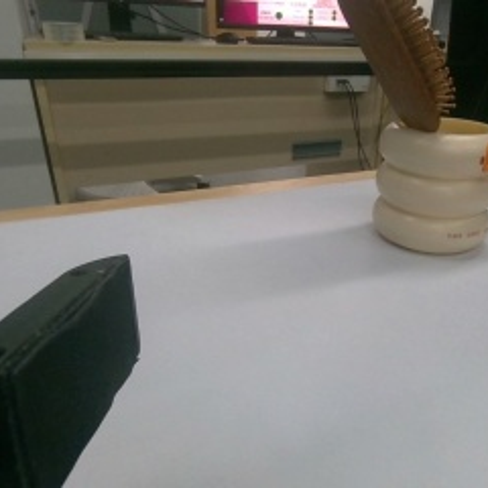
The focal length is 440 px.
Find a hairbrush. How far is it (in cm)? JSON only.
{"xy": [387, 23], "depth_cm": 28.8}
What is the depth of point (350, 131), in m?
1.723
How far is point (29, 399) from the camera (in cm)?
5.9
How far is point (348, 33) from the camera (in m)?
1.861
